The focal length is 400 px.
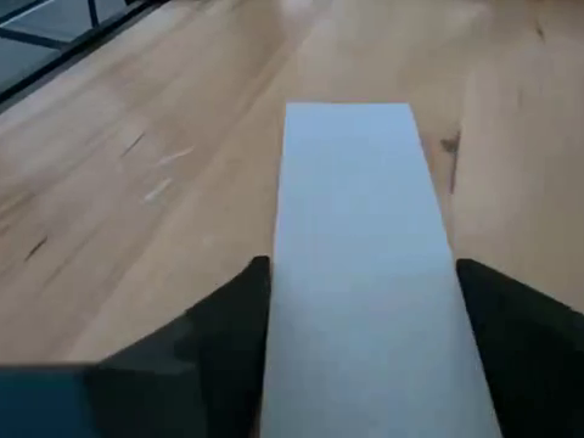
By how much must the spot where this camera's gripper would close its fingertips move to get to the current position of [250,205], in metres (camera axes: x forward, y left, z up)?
(0.015, 0.032, 0.023)

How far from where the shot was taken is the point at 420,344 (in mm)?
89

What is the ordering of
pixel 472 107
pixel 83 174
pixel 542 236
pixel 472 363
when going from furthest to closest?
pixel 472 107
pixel 83 174
pixel 542 236
pixel 472 363

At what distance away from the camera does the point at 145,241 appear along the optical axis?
4.49 inches

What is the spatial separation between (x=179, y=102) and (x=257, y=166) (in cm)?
4.8

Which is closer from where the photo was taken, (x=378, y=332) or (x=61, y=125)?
(x=378, y=332)

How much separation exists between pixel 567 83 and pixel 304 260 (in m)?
0.152

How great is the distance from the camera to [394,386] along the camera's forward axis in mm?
83

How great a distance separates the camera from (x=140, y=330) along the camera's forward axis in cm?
9.7

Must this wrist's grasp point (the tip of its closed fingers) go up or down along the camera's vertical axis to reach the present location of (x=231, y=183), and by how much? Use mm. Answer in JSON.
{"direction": "up", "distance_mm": 30}

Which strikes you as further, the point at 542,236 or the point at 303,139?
the point at 303,139

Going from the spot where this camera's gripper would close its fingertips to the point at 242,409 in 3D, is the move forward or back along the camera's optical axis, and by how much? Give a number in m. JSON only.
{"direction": "back", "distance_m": 0.024}

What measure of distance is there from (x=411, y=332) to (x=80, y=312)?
0.079 metres

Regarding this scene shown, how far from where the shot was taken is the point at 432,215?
11.4 centimetres

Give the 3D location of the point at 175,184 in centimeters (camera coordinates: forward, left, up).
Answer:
(12.9, 3.6, 1.1)

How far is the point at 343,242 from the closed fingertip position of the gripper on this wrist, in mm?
13

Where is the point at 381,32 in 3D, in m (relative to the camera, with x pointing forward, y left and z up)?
(0.197, -0.045, 0.094)

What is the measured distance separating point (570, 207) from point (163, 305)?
0.124 metres

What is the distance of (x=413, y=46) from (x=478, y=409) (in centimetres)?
16.4

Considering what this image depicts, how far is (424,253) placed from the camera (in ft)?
0.344

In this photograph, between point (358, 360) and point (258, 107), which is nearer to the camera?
point (358, 360)

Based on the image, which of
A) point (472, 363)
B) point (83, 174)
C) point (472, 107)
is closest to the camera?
point (472, 363)

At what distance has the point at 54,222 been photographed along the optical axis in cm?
11.9

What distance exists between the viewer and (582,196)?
0.122 metres

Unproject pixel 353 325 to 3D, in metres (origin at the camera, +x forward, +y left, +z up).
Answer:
(0.093, -0.015, -0.025)

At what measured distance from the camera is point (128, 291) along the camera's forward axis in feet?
0.340

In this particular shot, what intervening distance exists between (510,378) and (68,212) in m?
0.124
